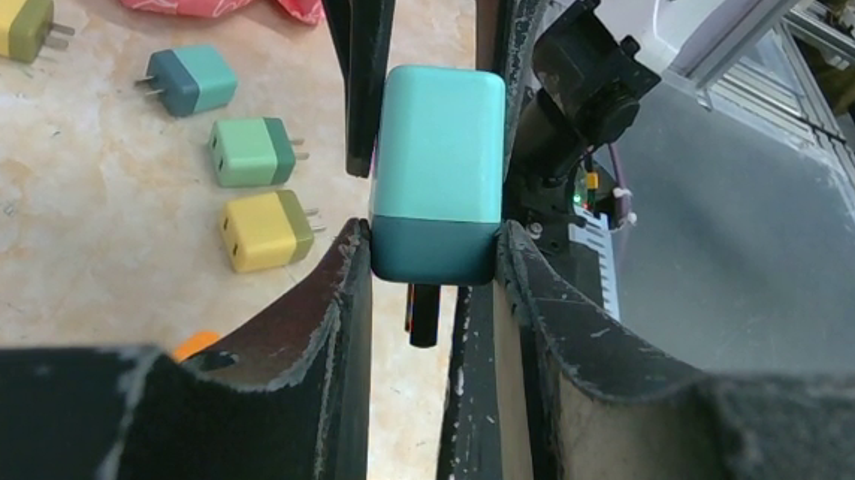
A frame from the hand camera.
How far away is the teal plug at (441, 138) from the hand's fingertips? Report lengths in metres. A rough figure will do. approx. 0.03m
